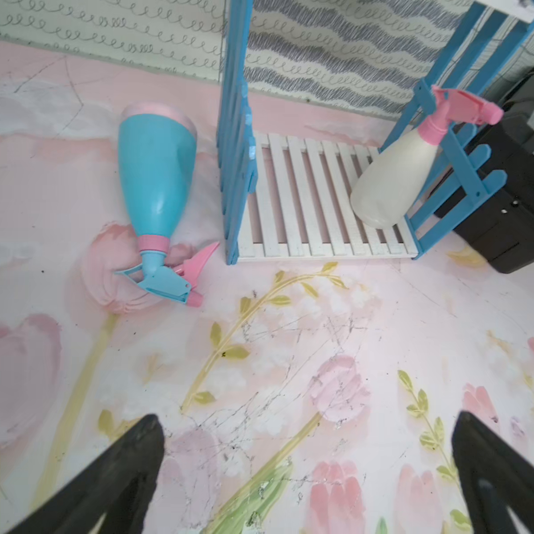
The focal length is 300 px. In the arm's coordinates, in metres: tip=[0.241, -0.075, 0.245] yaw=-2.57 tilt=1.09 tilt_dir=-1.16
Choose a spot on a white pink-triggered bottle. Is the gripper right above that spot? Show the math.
White pink-triggered bottle: at (389, 186)
Where the gripper would land: (235, 459)
Error right in the picture ~ 0.152 m
Error up in the picture ~ 0.282 m
Picture right, in the arm's axes = (cos(yaw), sin(yaw)) = (cos(-2.57), sin(-2.57)) = (-0.841, -0.541)
Picture up, in the arm's axes = (-sin(yaw), cos(yaw)) = (0.541, -0.841)
Move = error right * picture right + error up * picture up = 0.152 * (-0.841, -0.541) + 0.282 * (0.541, -0.841) = (0.025, -0.319) m
Target = tip + move = (0.241, -0.075) + (0.025, -0.319) = (0.266, -0.394) m
Distance to move = sqrt(0.025**2 + (-0.319)**2) = 0.320 m
Lined up (within 0.02 m)? 0.320 >= 0.02, so no
